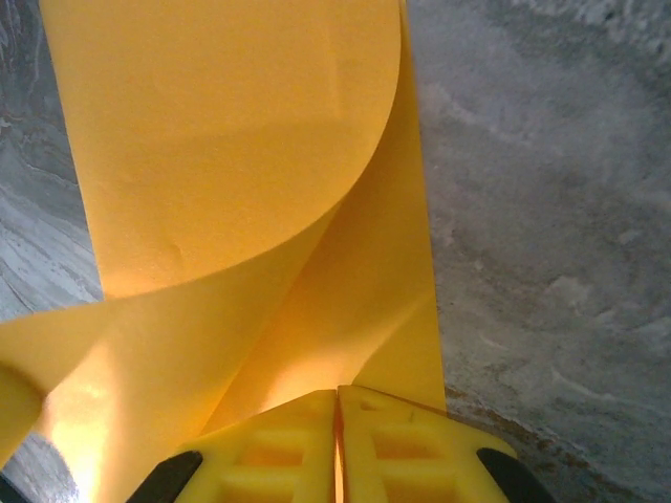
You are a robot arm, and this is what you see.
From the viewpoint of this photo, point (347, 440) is 0.067 meters away.
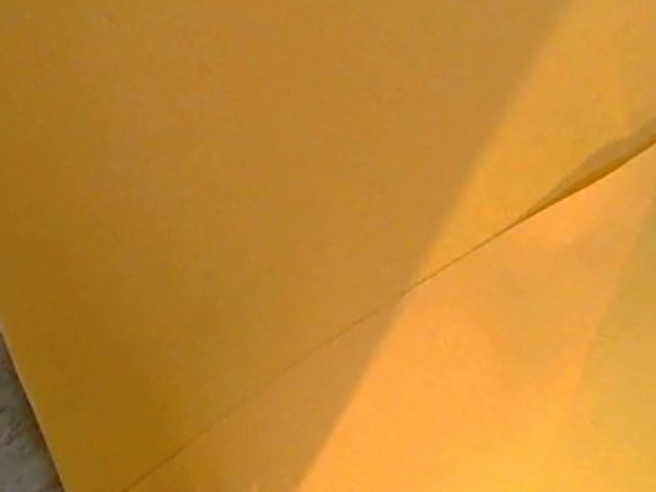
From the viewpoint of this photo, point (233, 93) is 0.080 meters away.
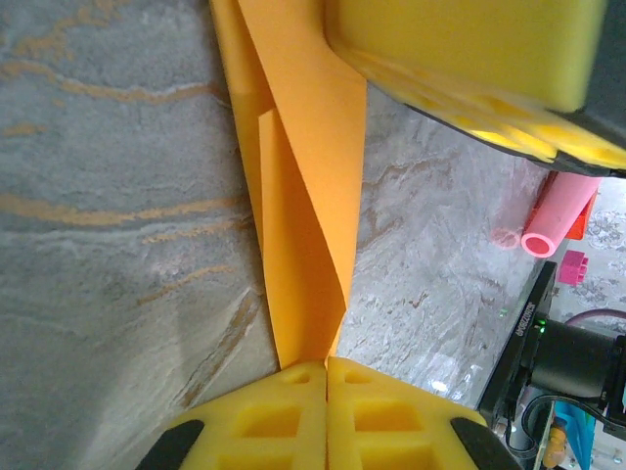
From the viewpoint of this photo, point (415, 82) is 0.067 meters away.
